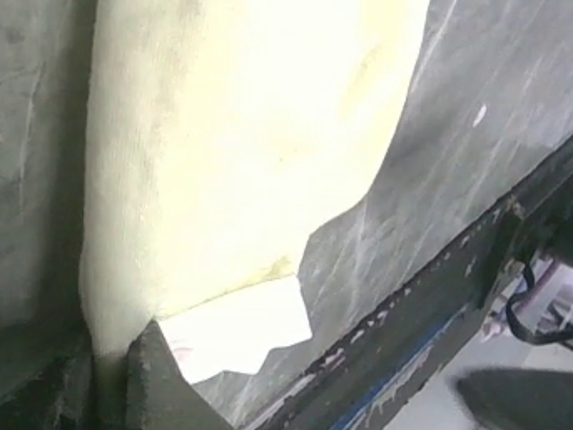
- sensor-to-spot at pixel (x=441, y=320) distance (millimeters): 420
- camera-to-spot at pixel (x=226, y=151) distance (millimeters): 138
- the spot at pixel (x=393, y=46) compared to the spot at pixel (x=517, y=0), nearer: spot at pixel (x=393, y=46)
